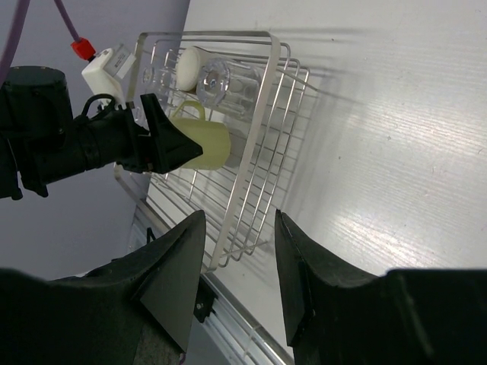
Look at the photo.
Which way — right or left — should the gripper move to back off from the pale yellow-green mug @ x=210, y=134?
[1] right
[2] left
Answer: [1] right
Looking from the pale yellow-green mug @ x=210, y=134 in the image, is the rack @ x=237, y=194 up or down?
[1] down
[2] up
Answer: [1] down
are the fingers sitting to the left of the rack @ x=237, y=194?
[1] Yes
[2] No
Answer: [2] No
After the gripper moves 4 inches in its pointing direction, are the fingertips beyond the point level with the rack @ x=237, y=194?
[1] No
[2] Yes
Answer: [1] No
